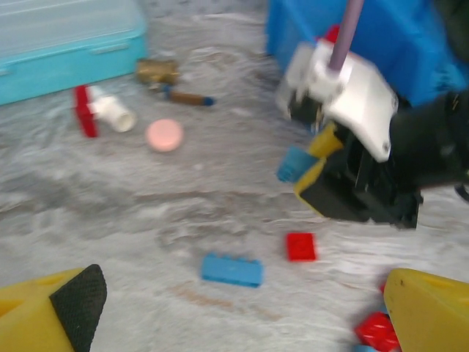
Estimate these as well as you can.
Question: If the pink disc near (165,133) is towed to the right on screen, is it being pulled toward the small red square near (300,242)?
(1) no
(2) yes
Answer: 2

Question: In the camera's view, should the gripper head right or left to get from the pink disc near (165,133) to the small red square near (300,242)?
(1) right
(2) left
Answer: 1

